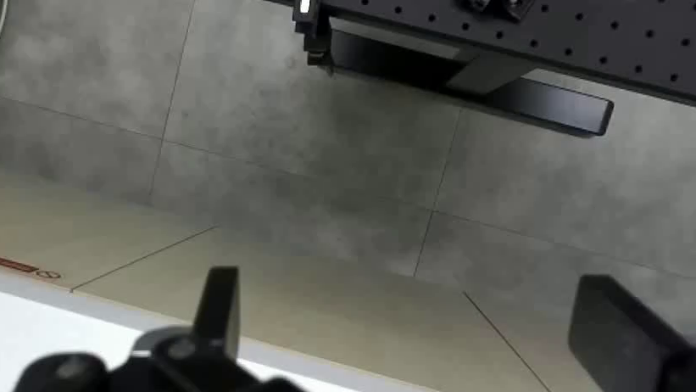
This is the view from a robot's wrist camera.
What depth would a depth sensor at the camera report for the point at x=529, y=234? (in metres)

1.36

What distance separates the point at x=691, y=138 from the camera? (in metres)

1.36

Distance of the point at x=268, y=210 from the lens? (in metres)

1.35

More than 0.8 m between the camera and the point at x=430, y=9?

No

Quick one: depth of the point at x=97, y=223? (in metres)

0.90

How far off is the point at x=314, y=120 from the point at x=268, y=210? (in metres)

0.22

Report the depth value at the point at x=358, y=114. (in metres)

1.34

